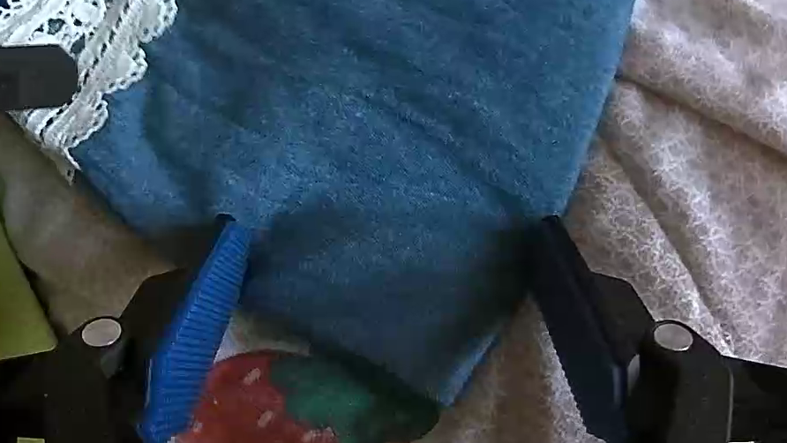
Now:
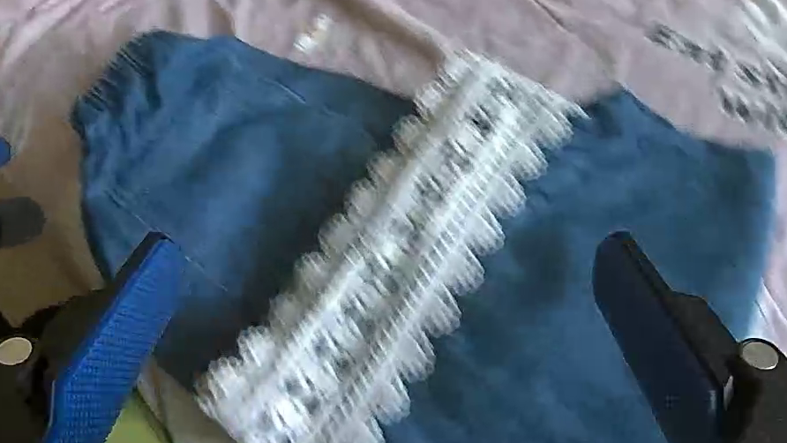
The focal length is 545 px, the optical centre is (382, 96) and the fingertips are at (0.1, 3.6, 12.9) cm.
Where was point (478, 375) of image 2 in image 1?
out of view
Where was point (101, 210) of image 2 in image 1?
out of view
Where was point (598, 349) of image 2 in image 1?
out of view
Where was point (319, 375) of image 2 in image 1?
[89, 12]
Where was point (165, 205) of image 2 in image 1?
out of view
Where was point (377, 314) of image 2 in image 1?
out of view
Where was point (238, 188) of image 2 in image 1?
out of view
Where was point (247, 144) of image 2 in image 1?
out of view
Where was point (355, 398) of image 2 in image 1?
[119, 24]
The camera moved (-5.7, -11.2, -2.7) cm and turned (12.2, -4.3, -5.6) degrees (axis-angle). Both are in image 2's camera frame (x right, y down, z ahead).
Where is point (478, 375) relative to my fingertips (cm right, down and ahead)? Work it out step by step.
Match in image 1: out of view, so can't triangulate
Depth by eye ≈ 18.0 cm
Right of the camera ≈ 3.6 cm
Down from the camera ≈ 10.3 cm
Offset = (right, down, depth) - fingertips = (3.6, 10.3, 18.0) - (0.1, 3.6, 12.9) = (3.5, 6.7, 5.1) cm
Would the fingertips close on that exact spot? no
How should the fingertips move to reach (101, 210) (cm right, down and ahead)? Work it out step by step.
Match in image 1: out of view, so can't triangulate
Depth by eye ≈ 23.7 cm
Right of the camera ≈ -13.8 cm
Down from the camera ≈ 5.6 cm
Offset = (right, down, depth) - fingertips = (-13.8, 5.6, 23.7) - (0.1, 3.6, 12.9) = (-13.9, 2.0, 10.8) cm
Would the fingertips close on that exact spot? no
